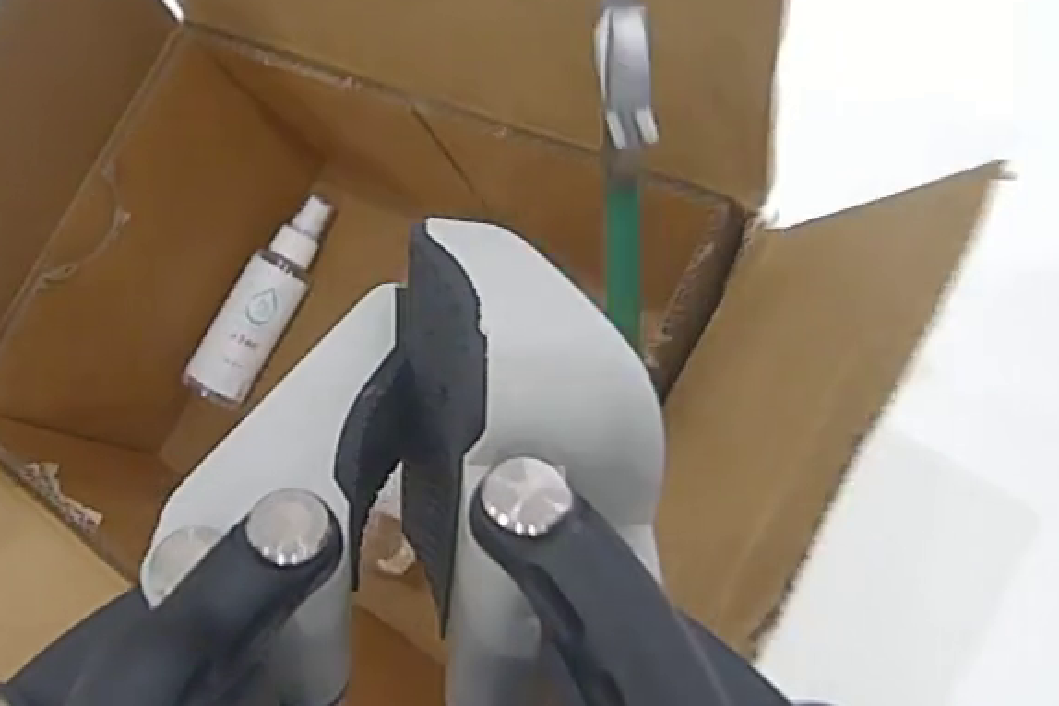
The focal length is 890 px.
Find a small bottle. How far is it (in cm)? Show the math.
Pixel: (268, 295)
Opposite edges: (207, 398), (324, 197)
Size in pixels = √((324 - 207)² + (398 - 197)²) = 233 px
Physical size ≈ 13.8 cm
Depth = focal length × physical size / size in pixels = 890 × 13.8 / 233 = 52.7 cm
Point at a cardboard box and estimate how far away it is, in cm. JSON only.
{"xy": [382, 39], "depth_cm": 35.4}
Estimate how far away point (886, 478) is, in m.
0.403
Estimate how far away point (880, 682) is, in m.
0.381
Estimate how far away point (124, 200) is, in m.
0.450
